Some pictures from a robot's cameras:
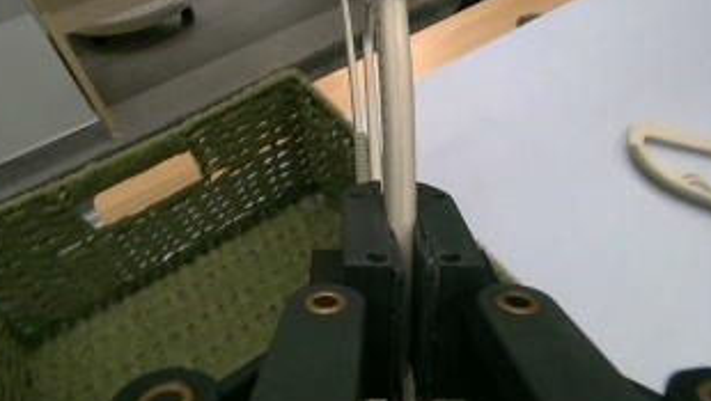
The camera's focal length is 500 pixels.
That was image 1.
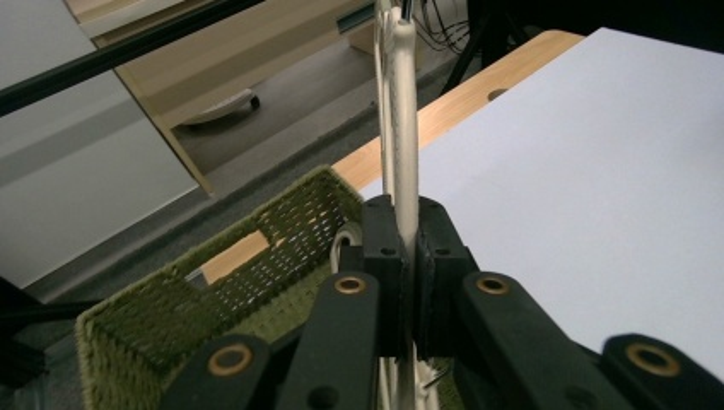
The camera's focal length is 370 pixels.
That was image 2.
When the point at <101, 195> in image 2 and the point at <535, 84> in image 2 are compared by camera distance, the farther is the point at <101, 195> in image 2.
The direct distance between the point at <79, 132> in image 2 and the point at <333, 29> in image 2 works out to 0.969 m.
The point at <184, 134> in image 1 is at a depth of 0.328 m.
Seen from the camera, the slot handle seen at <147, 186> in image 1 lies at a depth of 0.460 m.
